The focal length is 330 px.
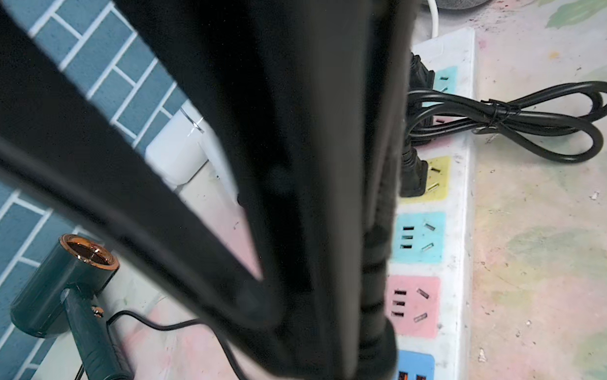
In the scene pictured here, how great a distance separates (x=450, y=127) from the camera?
8.45 inches

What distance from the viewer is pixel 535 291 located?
0.178 meters

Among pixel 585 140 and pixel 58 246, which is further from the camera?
pixel 58 246

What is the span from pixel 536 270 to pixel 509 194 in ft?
0.170

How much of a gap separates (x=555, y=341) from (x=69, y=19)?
0.592 metres

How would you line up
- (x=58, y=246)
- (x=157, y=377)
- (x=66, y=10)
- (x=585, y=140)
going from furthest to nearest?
(x=66, y=10) → (x=58, y=246) → (x=157, y=377) → (x=585, y=140)

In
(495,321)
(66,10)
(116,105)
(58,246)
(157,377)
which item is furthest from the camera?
(116,105)

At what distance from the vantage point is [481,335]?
18.2 cm

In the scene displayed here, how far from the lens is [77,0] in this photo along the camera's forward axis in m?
0.465

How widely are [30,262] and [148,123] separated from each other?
234 millimetres

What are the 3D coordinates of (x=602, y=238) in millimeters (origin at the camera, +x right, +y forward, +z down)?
(170, 171, 26)

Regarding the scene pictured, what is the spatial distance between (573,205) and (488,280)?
0.220ft

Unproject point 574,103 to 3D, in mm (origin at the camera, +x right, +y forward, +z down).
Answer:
(189, 218, -56)

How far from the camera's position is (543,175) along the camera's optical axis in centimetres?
20.7

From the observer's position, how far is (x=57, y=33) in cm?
45.6

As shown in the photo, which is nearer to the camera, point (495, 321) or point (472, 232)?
point (495, 321)

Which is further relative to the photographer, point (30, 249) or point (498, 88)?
point (30, 249)

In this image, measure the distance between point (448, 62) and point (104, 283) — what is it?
0.463m

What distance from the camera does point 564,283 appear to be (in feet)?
0.563

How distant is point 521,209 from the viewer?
0.204m

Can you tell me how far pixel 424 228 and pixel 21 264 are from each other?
514 millimetres

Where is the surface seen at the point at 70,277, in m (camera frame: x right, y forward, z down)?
(-0.274, 0.414, 0.098)

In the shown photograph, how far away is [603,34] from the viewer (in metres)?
0.233
